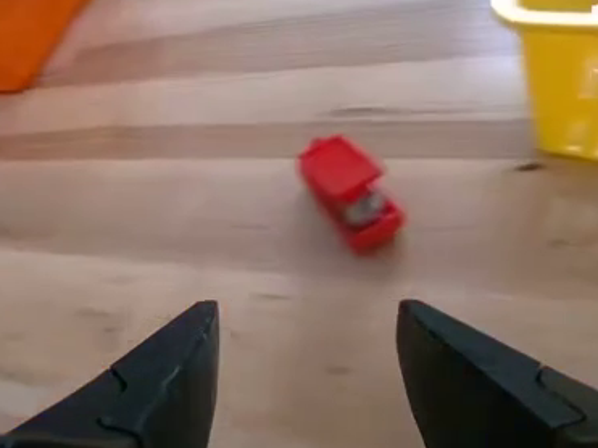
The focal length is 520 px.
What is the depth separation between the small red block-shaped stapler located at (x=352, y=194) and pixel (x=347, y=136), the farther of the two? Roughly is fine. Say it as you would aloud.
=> Four centimetres.
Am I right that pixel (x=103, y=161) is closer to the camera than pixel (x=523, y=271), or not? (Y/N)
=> N.
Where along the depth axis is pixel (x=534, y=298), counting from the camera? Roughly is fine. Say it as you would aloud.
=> Fourteen centimetres.
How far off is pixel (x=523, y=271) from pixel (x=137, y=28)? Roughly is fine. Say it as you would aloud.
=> Twenty-one centimetres.
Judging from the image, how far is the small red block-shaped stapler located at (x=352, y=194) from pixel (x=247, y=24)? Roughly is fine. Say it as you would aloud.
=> Thirteen centimetres.
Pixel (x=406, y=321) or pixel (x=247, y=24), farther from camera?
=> Pixel (x=247, y=24).
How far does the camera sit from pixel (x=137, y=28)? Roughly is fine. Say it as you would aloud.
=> Twenty-six centimetres.
